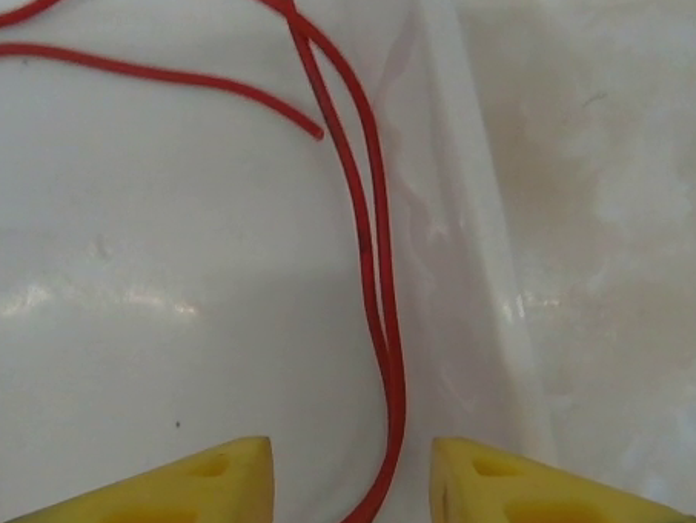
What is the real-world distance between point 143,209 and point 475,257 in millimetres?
86

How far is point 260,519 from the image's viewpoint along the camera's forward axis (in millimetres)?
82

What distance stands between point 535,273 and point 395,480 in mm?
66

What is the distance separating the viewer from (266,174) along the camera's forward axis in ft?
0.496

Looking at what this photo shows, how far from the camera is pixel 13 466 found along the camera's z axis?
0.151 metres

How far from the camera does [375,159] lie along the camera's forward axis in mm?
154

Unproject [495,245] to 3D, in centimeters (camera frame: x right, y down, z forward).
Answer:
(3.9, -0.4, 16.1)

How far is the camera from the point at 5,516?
15.2 cm

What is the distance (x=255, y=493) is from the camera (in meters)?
0.079

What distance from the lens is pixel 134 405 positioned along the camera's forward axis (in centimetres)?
15.3

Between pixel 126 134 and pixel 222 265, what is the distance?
40mm

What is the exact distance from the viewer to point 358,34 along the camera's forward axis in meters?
0.154

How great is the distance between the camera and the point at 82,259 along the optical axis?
14.9cm

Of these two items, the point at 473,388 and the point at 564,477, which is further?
the point at 473,388

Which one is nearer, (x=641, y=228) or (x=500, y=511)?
(x=500, y=511)

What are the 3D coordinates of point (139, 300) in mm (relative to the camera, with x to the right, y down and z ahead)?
(-52, 10, 151)

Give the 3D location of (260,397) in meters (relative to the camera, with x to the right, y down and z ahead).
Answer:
(-0.022, 0.035, 0.155)

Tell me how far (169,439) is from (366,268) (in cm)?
6.6

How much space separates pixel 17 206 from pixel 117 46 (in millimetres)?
46

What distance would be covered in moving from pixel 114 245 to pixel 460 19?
0.106 meters
